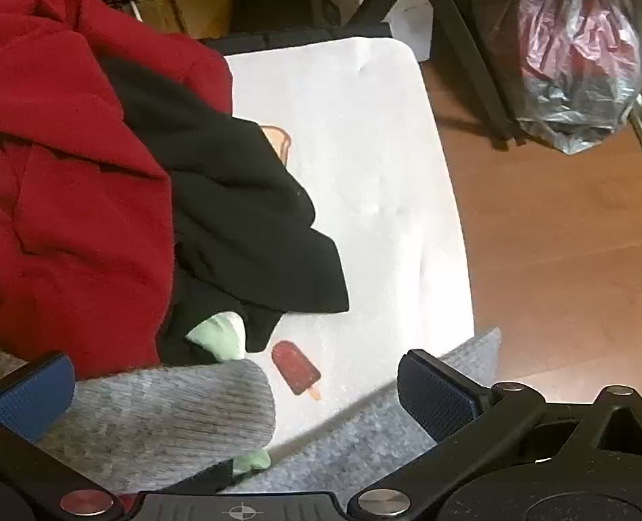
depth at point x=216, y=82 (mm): 312
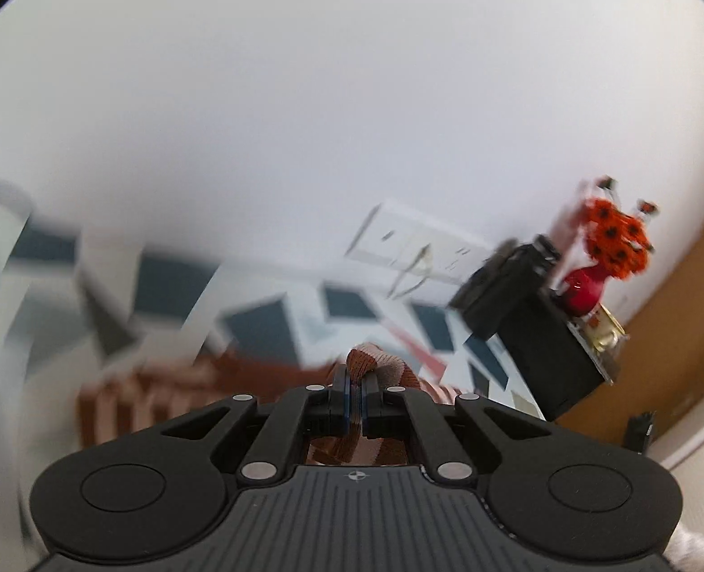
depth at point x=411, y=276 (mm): 578
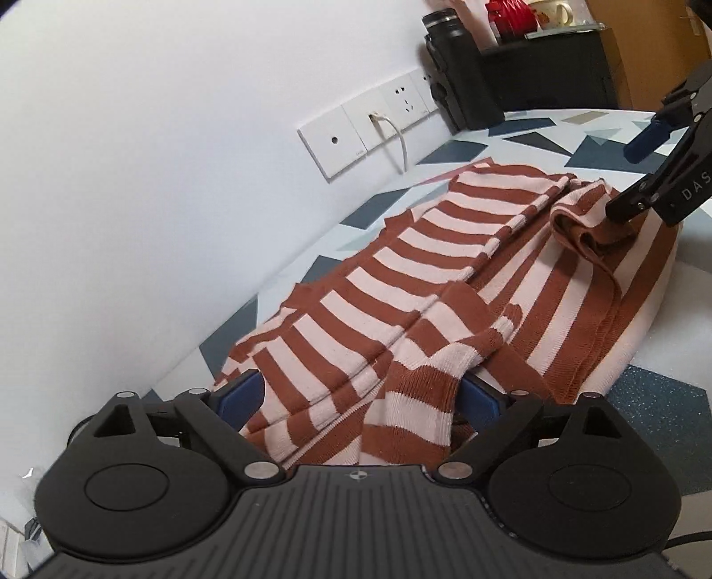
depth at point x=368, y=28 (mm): 433
